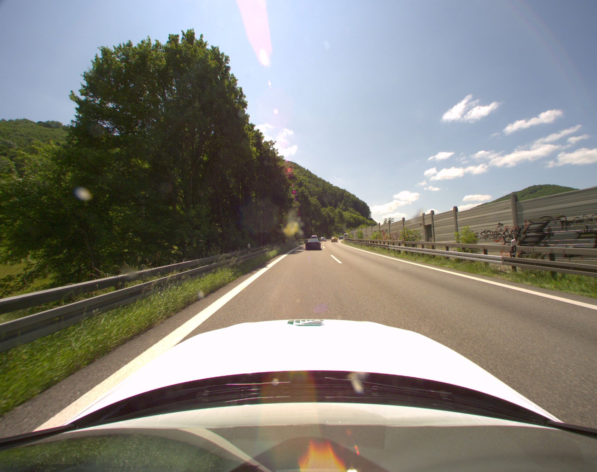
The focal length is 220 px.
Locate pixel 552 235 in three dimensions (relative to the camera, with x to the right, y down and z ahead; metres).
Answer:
(9.86, 0.02, 8.80)

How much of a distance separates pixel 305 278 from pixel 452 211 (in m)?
11.8

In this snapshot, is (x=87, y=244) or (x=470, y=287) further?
(x=87, y=244)

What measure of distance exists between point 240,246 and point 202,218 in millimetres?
4722

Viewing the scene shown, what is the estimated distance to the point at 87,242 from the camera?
12.5 metres

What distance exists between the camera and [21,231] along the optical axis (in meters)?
11.0

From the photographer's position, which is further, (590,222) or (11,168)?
(11,168)

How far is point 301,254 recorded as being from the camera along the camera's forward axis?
2036 centimetres

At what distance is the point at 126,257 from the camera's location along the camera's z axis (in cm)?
1381

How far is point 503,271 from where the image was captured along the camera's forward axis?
884cm

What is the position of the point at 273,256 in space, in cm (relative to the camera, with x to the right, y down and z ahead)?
(-227, 168, 1714)

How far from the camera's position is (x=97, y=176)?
1157 centimetres

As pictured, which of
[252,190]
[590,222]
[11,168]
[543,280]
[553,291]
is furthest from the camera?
[252,190]

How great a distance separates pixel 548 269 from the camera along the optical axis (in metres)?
6.91

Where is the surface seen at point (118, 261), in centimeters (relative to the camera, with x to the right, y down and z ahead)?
(-1183, 169, 1434)

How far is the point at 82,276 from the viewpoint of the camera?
1519cm

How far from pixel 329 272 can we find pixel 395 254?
34.4 feet

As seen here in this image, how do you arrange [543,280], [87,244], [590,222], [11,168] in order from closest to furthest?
[543,280] → [590,222] → [11,168] → [87,244]

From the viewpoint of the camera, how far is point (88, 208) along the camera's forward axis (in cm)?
1425

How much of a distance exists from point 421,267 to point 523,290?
4.62 m

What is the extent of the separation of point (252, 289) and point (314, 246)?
62.6ft

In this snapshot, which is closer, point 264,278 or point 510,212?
point 264,278

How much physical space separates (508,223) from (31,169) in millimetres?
23842
